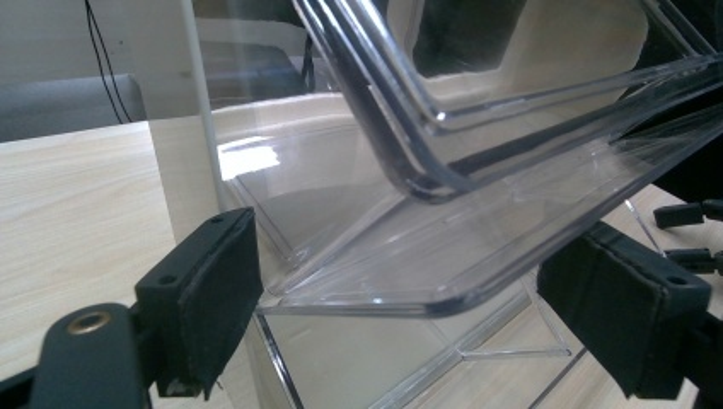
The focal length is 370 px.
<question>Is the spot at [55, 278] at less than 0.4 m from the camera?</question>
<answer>Yes</answer>
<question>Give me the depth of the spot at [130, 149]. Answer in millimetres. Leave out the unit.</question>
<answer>361</answer>
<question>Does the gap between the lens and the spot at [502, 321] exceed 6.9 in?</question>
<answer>Yes</answer>
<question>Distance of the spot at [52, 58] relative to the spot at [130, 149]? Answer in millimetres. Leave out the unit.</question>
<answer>1276</answer>
